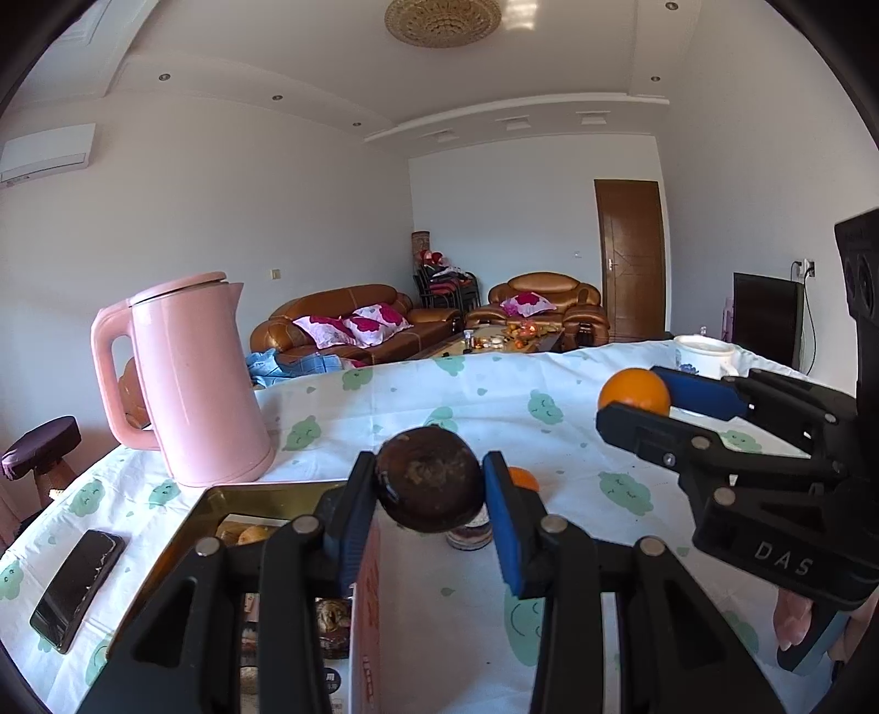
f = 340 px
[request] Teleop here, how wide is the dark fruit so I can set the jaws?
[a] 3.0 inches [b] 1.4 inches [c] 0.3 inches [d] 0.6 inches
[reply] b
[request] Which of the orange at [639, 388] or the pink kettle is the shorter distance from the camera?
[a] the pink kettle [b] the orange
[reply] b
